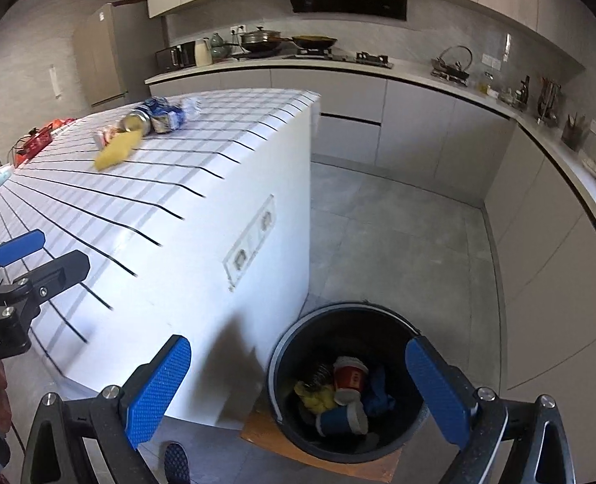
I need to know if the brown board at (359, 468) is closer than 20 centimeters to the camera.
No.

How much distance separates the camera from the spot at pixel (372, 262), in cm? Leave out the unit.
126.3

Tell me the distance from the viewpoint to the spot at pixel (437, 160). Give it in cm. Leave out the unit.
148.7

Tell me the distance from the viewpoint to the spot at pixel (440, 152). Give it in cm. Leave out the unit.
143.5

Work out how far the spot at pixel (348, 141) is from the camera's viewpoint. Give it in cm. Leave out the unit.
167.5

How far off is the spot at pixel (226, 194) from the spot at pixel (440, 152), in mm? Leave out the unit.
1608

